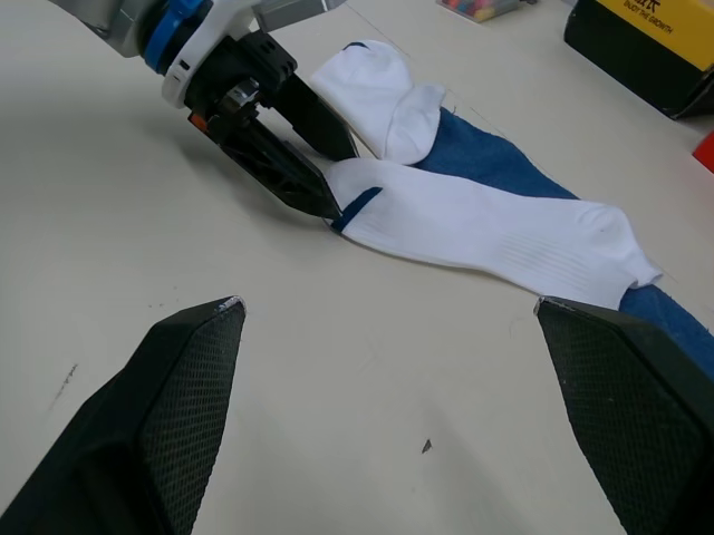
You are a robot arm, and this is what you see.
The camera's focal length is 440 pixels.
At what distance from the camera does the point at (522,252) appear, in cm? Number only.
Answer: 27.2
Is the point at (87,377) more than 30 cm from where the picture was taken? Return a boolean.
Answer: False
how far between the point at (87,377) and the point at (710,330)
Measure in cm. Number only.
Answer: 34.3
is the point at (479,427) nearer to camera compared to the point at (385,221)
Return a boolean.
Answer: True
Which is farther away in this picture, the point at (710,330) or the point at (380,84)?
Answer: point at (380,84)
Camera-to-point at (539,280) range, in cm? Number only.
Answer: 26.5
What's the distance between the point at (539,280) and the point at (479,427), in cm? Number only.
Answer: 10.9
